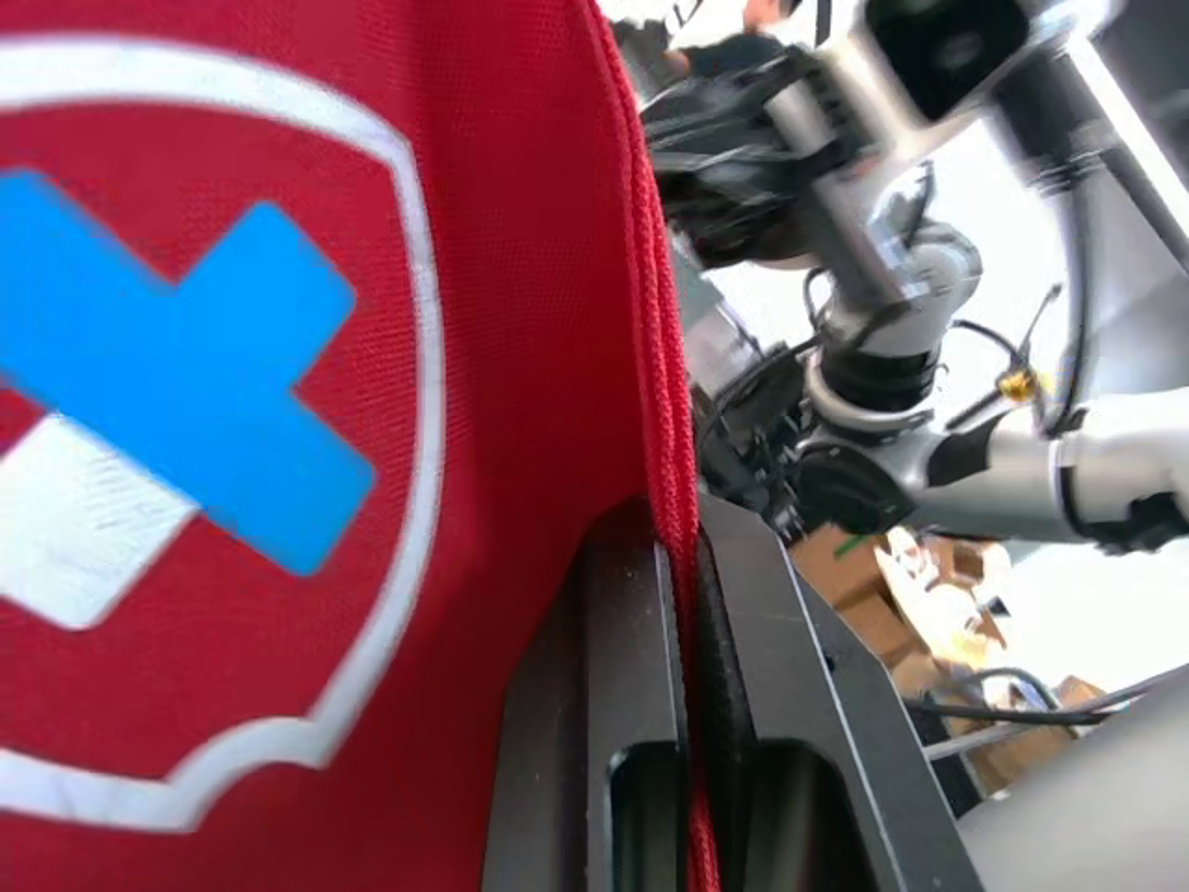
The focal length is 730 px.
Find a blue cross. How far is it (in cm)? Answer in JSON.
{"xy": [182, 370], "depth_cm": 8.8}
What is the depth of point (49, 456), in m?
0.081
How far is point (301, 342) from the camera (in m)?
0.096
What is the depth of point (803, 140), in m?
0.195
